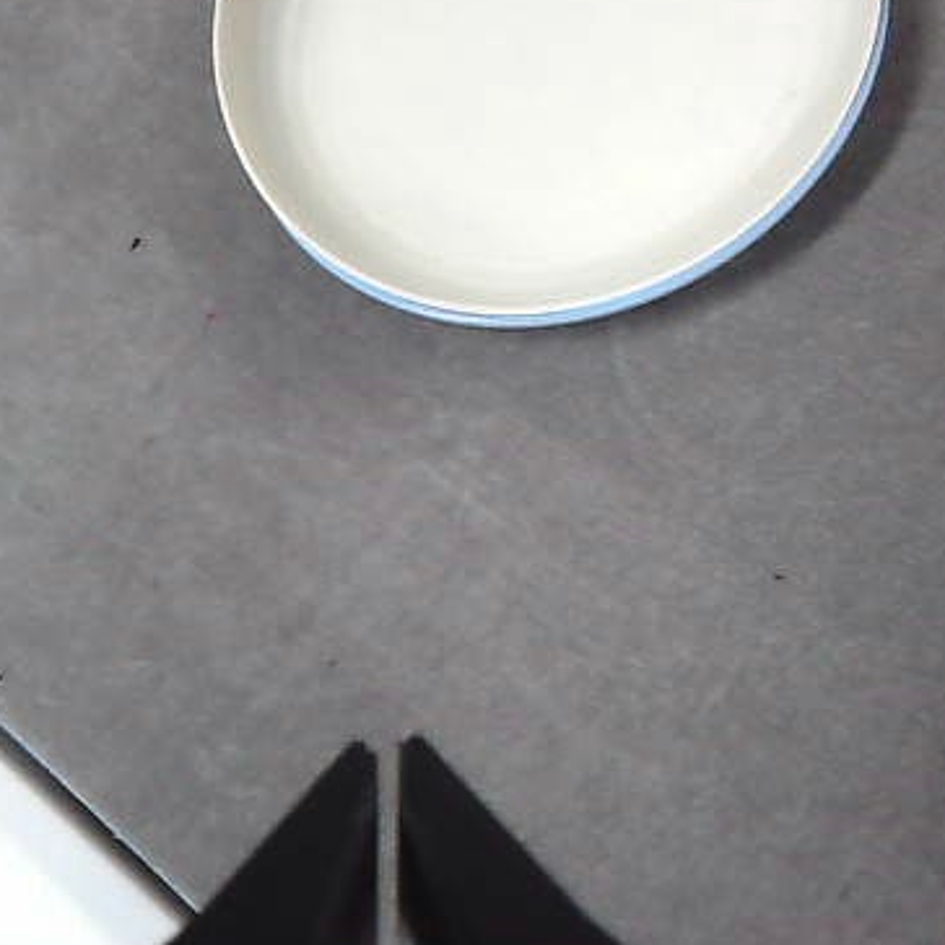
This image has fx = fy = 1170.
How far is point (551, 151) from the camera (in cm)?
36.7
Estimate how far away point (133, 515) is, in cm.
38.0
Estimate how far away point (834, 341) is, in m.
0.334
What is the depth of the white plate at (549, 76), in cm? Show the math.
Physical size: about 19.6 cm
Opposite edges: (219, 103), (865, 103)
Apparent size = 865 - 219 = 646 px
Distance from the camera = focal length * physical size / apparent size = 1170 * 19.6 / 646 = 35.5 cm
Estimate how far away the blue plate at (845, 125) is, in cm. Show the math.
Physical size: about 19.6 cm
Opposite edges: (219, 103), (865, 103)
Apparent size = 865 - 219 = 646 px
Distance from the camera = focal length * physical size / apparent size = 1170 * 19.6 / 646 = 35.5 cm
